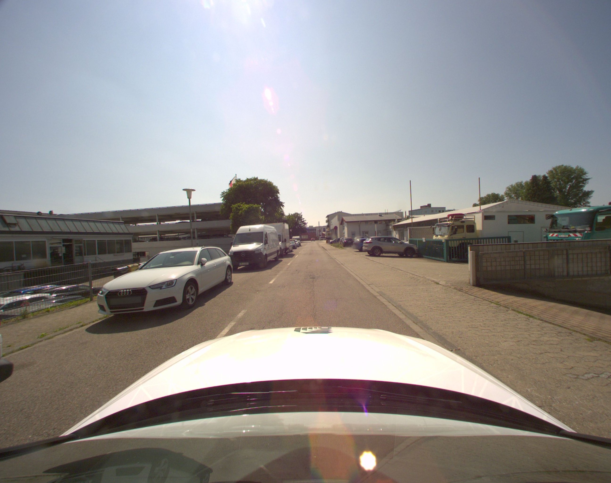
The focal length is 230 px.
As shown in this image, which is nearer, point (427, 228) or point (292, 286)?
point (292, 286)

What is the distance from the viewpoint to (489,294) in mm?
5838

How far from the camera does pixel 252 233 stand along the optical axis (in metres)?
13.7

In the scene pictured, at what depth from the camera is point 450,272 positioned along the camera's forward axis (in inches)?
401

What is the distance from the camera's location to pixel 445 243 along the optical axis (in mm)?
15090

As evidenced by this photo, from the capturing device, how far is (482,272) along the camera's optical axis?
6545 mm

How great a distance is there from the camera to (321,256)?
20451mm

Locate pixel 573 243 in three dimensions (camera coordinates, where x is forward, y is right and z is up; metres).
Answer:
(6.67, 7.70, -0.10)

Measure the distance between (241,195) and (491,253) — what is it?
33277 mm

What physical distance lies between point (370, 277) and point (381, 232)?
50408mm

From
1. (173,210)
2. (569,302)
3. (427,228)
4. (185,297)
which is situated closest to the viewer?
(185,297)

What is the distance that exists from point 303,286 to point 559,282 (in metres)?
7.65

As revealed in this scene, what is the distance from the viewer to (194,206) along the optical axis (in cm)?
4144

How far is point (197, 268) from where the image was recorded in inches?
245

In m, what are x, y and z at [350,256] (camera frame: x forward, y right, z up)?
(19.76, 3.52, -1.36)

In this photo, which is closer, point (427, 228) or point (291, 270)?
point (291, 270)

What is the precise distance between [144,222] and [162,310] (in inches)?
2195

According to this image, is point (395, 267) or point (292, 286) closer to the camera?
point (292, 286)

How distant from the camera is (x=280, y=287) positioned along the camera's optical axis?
790 cm

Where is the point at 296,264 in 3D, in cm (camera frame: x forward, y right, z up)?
(1508, -89, -156)

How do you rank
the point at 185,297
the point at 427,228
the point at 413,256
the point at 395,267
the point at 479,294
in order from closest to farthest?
the point at 185,297
the point at 479,294
the point at 395,267
the point at 413,256
the point at 427,228

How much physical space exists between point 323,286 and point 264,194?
30.5 meters

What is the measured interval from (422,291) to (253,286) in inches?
221
